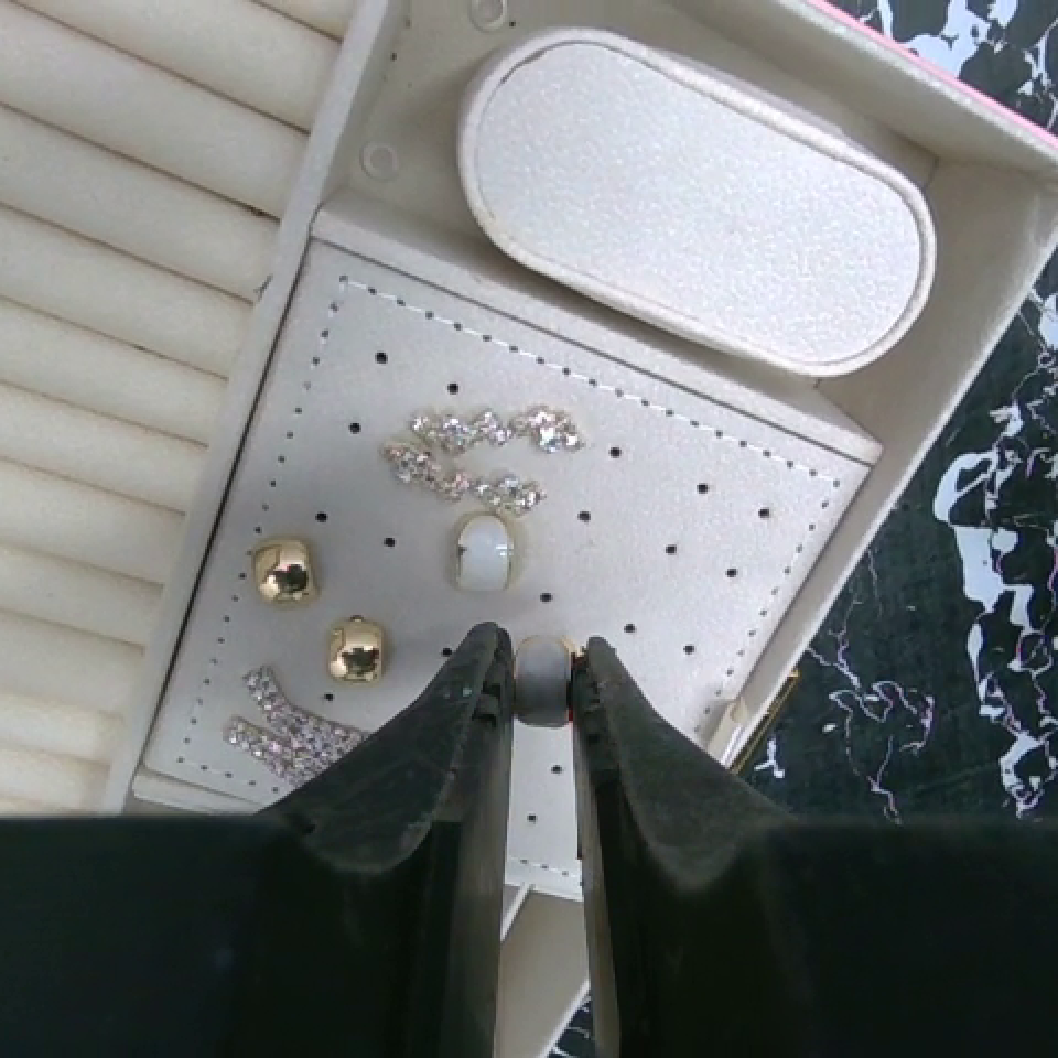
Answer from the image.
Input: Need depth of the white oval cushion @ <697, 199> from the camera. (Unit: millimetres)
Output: Around 131 millimetres
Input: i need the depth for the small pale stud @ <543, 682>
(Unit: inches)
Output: Around 5.4 inches
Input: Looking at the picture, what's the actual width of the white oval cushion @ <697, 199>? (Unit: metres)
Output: Around 0.033 metres
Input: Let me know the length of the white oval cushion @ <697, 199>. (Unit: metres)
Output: Around 0.071 metres
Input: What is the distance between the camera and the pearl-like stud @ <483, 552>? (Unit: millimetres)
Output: Around 158 millimetres
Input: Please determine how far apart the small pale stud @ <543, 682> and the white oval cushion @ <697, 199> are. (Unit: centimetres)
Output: Around 7.1 centimetres
